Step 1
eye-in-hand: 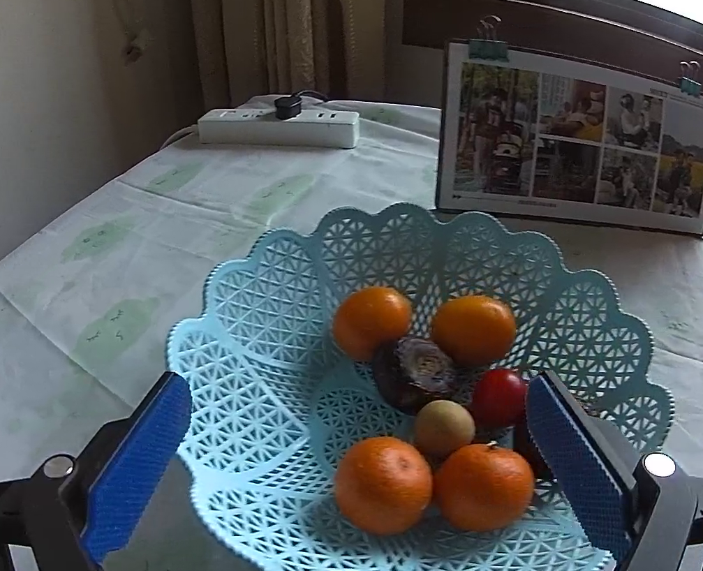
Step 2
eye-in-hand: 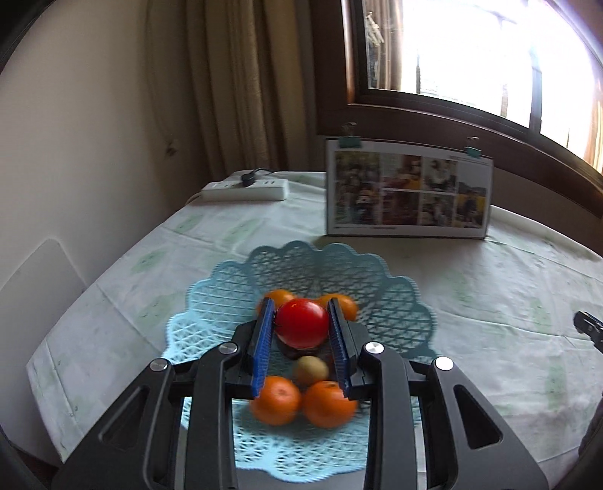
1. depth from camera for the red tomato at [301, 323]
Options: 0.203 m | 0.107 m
0.107 m
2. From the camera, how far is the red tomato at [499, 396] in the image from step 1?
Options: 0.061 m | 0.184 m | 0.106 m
0.184 m
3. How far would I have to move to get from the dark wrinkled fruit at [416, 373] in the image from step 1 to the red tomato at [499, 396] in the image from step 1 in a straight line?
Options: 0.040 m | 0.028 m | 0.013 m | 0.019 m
0.040 m
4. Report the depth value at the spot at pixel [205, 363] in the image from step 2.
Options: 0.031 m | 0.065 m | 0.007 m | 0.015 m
0.065 m
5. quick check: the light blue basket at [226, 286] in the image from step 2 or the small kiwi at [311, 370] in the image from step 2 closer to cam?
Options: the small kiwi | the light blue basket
the small kiwi
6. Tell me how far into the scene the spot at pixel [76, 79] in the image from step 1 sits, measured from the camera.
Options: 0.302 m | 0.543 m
0.543 m
